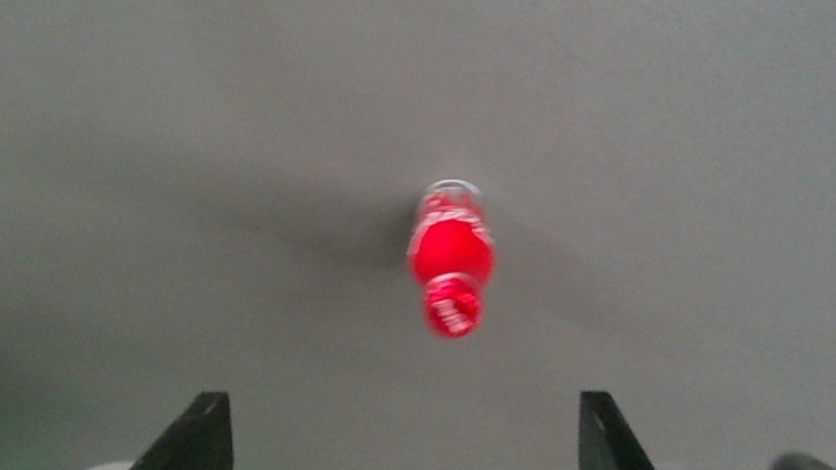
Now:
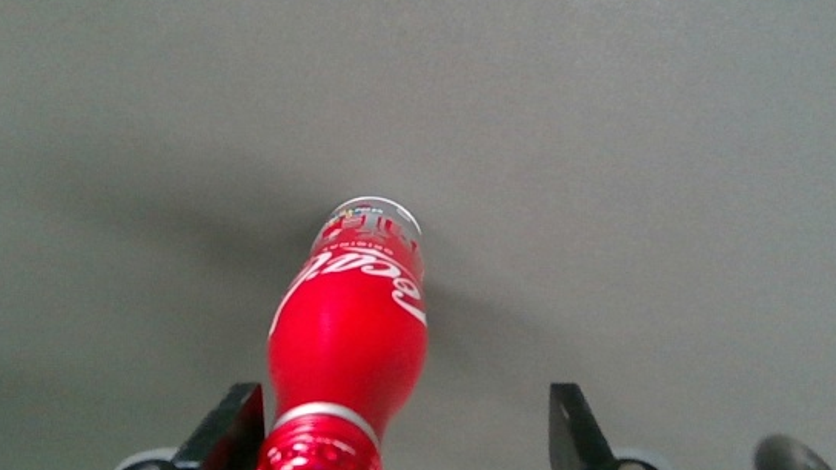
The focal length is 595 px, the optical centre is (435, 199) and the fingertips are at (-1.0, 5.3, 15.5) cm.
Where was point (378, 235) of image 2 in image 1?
[464, 201]
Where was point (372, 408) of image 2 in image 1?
[478, 277]
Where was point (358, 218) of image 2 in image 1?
[448, 192]
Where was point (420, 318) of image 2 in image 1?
[495, 248]
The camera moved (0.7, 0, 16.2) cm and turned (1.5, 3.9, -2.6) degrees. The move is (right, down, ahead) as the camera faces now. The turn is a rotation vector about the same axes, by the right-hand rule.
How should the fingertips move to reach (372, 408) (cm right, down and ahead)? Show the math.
Same point in image 1: (478, 277)
Lens distortion: small
With the camera's turn undone = (478, 277) rotated by (-1.5, -3.9, 2.6) degrees = (434, 294)
Parallax in y = 294 − 408 = -114 px
Pixels from centre = 294 − 199 = 95 px
Depth = (focal length × move down − pixels from centre × move ahead) ÷ parallax = (595 × 0 − 95 × 16.2) ÷ (-114) = (0 − 1539) ÷ (-114) = -1539 ÷ (-114) = 13.5 cm
Right of the camera = (x − centre x) × depth ÷ focal length = (372 − 435) × 13.5 ÷ 595 = -1.4 cm
Down from the camera = (y − centre y) × depth ÷ focal length = (408 − 199) × 13.5 ÷ 595 = 4.7 cm
Offset = (right, down, depth) − fingertips = (-1.4, 4.7, 13.5) − (-1.0, 5.3, 15.5) = (-0.4, -0.6, -2.0) cm
Between the fingers? yes
